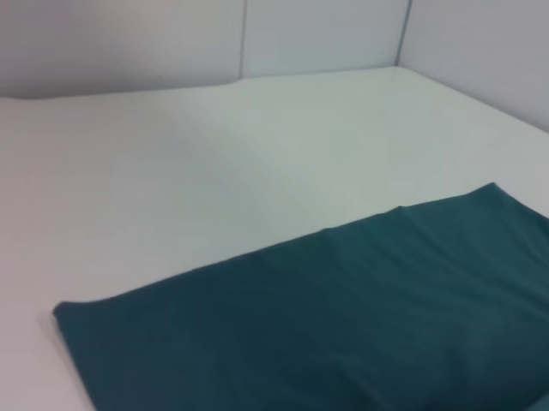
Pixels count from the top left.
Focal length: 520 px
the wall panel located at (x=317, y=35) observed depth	0.97m
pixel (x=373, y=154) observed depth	0.71m
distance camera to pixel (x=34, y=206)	0.52m
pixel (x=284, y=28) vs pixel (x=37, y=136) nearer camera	pixel (x=37, y=136)
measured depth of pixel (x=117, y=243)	0.48m
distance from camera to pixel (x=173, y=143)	0.68m
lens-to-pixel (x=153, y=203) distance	0.55m
